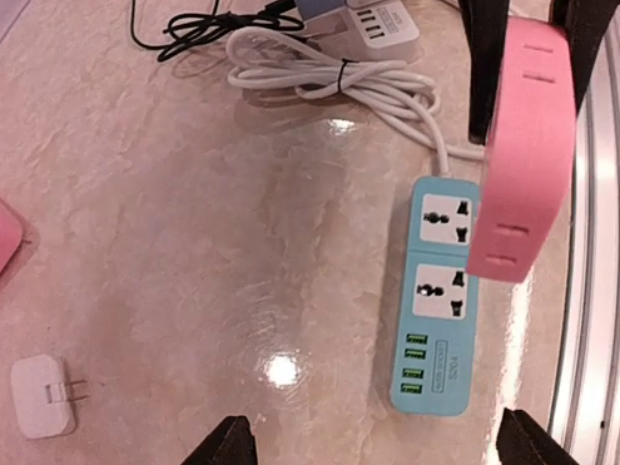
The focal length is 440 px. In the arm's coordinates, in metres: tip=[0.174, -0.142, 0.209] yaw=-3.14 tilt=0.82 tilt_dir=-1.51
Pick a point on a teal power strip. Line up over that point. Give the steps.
Teal power strip: pixel (434, 362)
Where the gripper would land: (391, 399)
Offset right in the picture ≈ 0.026 m
Offset up in the picture ≈ 0.022 m
Picture right, in the arm's axes = (cos(yaw), sin(yaw)) = (cos(-3.14), sin(-3.14)) = (-1.000, -0.002)
Picture up, in the arm's axes = (-sin(yaw), cos(yaw)) = (0.002, -1.000)
Move = offset right · picture right + offset up · picture up = 0.026 · (-1.000, -0.002) + 0.022 · (0.002, -1.000) = (-0.026, -0.022) m
New position = tip + move = (0.174, -0.142) + (-0.026, -0.022) = (0.148, -0.164) m
Length of the move = √((-0.026)² + (-0.022)²) = 0.034 m
Lined up to begin with (within 0.02 m)? 0.034 ≥ 0.02, so no
